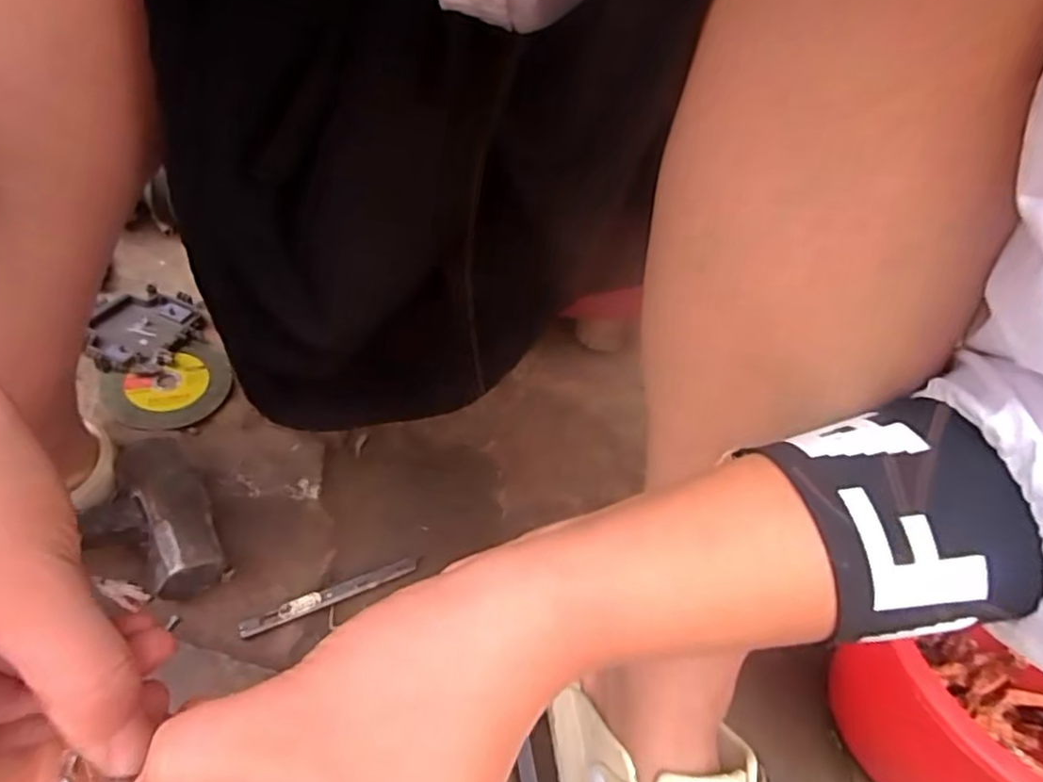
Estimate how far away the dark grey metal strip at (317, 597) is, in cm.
44.1
